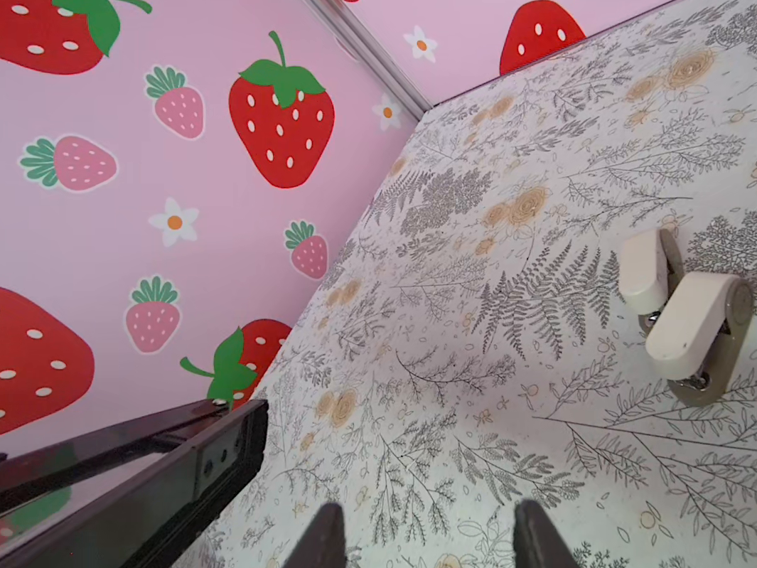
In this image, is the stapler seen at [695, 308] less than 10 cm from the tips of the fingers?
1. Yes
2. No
2. No
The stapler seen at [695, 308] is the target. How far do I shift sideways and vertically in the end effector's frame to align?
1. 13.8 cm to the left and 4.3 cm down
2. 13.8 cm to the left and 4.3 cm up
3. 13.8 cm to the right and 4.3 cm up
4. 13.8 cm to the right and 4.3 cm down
4. 13.8 cm to the right and 4.3 cm down
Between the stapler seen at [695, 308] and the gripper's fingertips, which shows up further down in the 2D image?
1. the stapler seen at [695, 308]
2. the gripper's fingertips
2. the gripper's fingertips
